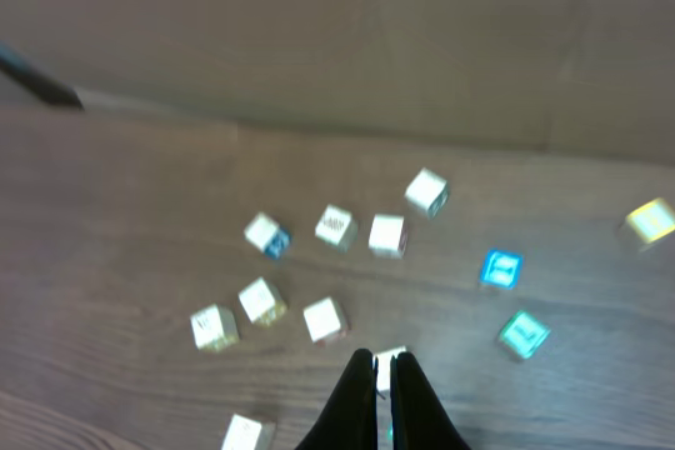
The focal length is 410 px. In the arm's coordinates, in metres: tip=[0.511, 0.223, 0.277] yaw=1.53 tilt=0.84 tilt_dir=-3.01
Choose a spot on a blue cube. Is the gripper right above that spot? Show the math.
Blue cube: pixel (504, 263)
Where the gripper would land: (456, 388)
Offset right in the picture ≈ 0.049 m
Offset up in the picture ≈ 0.102 m
Picture right, in the arm's axes = (cos(yaw), sin(yaw)) = (cos(1.53), sin(1.53)) = (0.041, 0.999)
Picture up, in the arm's axes = (-sin(yaw), cos(yaw)) = (-0.999, 0.041)
Move = offset right × picture right + offset up × picture up = 0.049 × (0.041, 0.999) + 0.102 × (-0.999, 0.041) = (-0.100, 0.053) m
Target = tip + move = (0.511, 0.223) + (-0.100, 0.053) = (0.411, 0.276) m
Length of the move = √((-0.100)² + 0.053²) = 0.113 m
Lined up (within 0.02 m)? 0.113 ≥ 0.02, so no
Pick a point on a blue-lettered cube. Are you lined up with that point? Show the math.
Blue-lettered cube: pixel (268, 236)
Where the gripper would land: (456, 388)
Offset right in the picture ≈ -0.184 m
Offset up in the picture ≈ 0.145 m
Picture right, in the arm's axes = (cos(yaw), sin(yaw)) = (cos(1.53), sin(1.53)) = (0.041, 0.999)
Picture up, in the arm's axes = (-sin(yaw), cos(yaw)) = (-0.999, 0.041)
Move = offset right × picture right + offset up × picture up = -0.184 × (0.041, 0.999) + 0.145 × (-0.999, 0.041) = (-0.152, -0.178) m
Target = tip + move = (0.511, 0.223) + (-0.152, -0.178) = (0.359, 0.045) m
Length of the move = √((-0.152)² + (-0.178)²) = 0.234 m
Lined up (within 0.02 m)? 0.234 ≥ 0.02, so no
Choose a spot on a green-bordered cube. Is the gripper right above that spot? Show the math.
Green-bordered cube: pixel (524, 333)
Where the gripper would land: (456, 388)
Offset right in the picture ≈ 0.059 m
Offset up in the picture ≈ 0.041 m
Picture right, in the arm's axes = (cos(yaw), sin(yaw)) = (cos(1.53), sin(1.53)) = (0.041, 0.999)
Picture up, in the arm's axes = (-sin(yaw), cos(yaw)) = (-0.999, 0.041)
Move = offset right × picture right + offset up × picture up = 0.059 × (0.041, 0.999) + 0.041 × (-0.999, 0.041) = (-0.039, 0.061) m
Target = tip + move = (0.511, 0.223) + (-0.039, 0.061) = (0.472, 0.284) m
Length of the move = √((-0.039)² + 0.061²) = 0.072 m
Lined up (within 0.02 m)? 0.072 ≥ 0.02, so no
